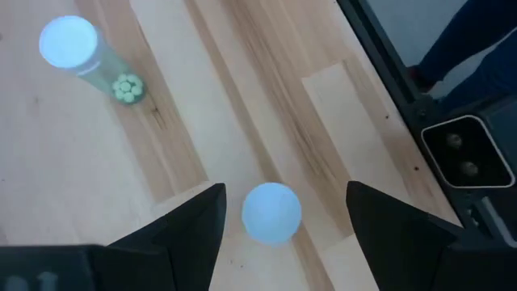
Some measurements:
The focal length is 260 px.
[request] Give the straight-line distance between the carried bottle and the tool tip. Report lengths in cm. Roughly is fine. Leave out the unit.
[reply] 12
